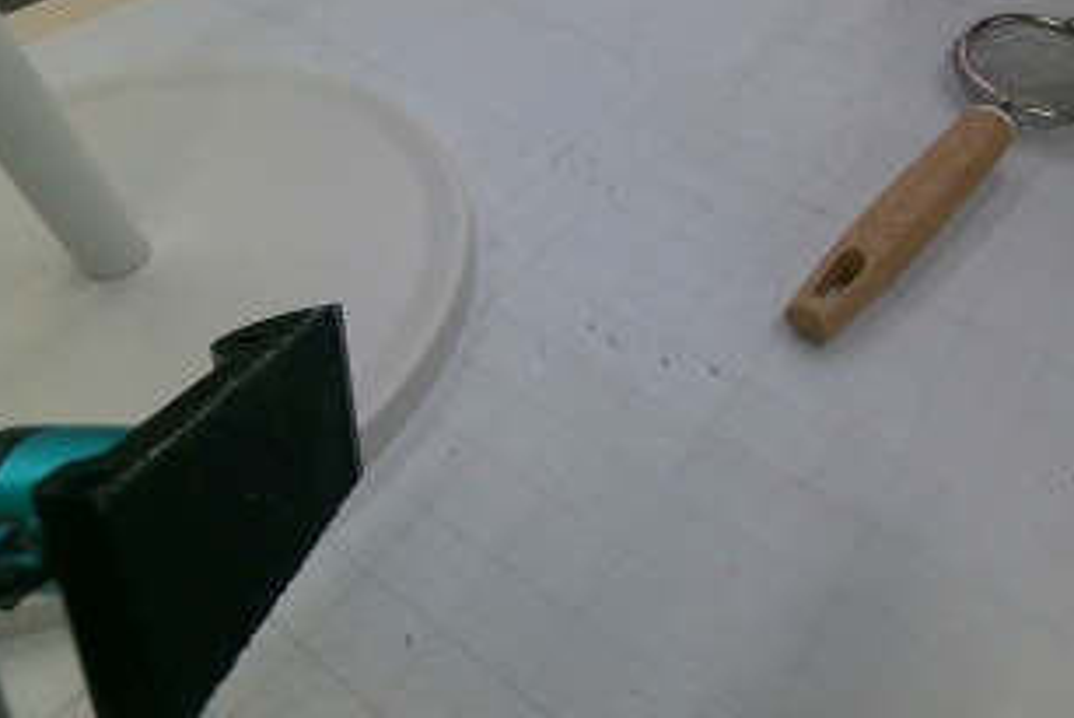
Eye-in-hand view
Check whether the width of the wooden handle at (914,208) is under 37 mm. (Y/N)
Y
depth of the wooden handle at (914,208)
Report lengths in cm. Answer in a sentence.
Relative to the camera, the wooden handle at (914,208) sits at a depth of 24.1 cm.
